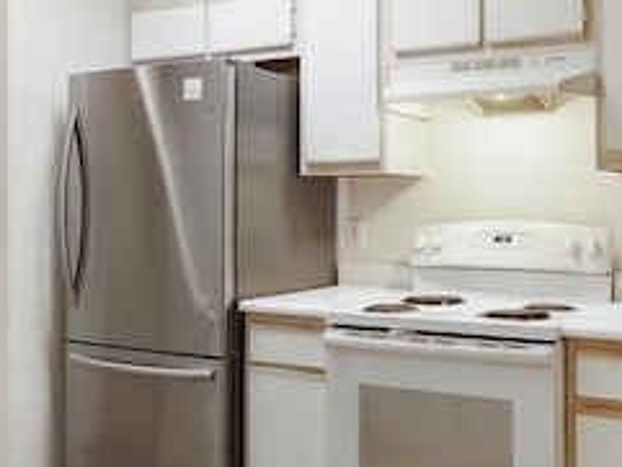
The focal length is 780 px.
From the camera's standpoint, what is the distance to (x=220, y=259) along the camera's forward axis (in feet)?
9.41

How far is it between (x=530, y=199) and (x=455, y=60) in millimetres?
625

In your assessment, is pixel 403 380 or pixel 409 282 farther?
pixel 409 282

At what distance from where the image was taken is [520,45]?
2.57m

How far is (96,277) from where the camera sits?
126 inches

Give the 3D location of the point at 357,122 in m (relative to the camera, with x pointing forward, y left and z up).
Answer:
(2.96, -0.19, 0.42)

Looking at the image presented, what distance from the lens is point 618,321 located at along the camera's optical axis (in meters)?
2.22

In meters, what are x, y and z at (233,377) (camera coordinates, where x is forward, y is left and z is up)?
(2.91, 0.26, -0.52)

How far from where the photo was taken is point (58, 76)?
3.46 meters

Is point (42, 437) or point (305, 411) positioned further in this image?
point (42, 437)

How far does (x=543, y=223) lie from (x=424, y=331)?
29.3 inches

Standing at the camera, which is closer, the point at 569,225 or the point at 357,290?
the point at 569,225

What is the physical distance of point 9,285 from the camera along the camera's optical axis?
3284 mm

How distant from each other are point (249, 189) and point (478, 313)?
3.21 ft

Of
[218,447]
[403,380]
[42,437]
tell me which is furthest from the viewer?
[42,437]

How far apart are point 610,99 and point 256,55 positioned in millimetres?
1488

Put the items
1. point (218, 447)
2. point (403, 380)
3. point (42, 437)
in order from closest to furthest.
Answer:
point (403, 380), point (218, 447), point (42, 437)

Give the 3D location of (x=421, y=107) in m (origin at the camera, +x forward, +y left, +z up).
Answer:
(2.96, -0.44, 0.49)

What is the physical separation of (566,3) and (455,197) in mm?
919

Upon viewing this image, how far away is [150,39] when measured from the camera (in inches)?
142

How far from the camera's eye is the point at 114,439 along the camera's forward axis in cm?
316

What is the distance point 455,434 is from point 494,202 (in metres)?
1.02

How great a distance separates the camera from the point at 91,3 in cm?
358
